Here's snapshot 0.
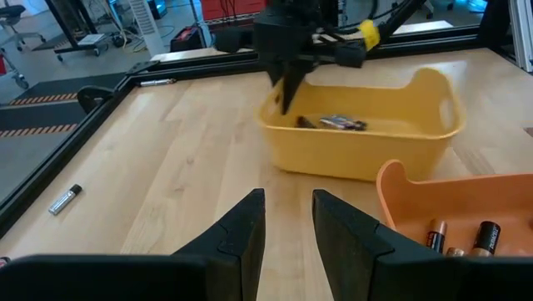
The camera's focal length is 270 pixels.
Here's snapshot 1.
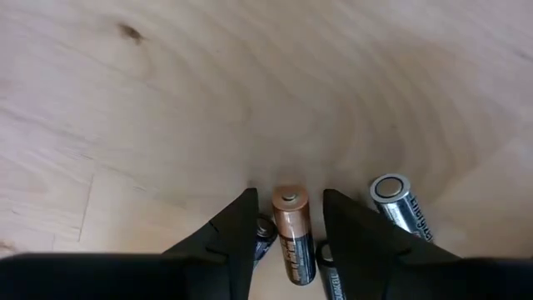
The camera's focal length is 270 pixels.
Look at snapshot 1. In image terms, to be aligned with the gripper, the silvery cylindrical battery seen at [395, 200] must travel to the left.
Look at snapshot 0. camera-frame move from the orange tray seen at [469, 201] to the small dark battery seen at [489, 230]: 0.3 inches to the right, 0.9 inches down and 0.5 inches back
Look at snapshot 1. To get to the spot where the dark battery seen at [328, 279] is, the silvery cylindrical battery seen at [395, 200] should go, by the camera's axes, 0.7 inches to the left, 1.5 inches down and 0.8 inches forward.
